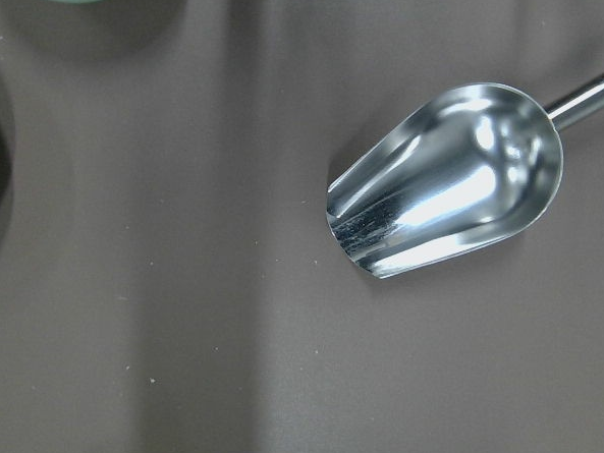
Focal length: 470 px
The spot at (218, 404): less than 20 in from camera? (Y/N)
Y.

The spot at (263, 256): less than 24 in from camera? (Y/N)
Y.

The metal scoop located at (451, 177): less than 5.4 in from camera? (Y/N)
N.

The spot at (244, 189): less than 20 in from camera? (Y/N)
Y.

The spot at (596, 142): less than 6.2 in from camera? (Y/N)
N.

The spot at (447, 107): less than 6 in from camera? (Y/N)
N.

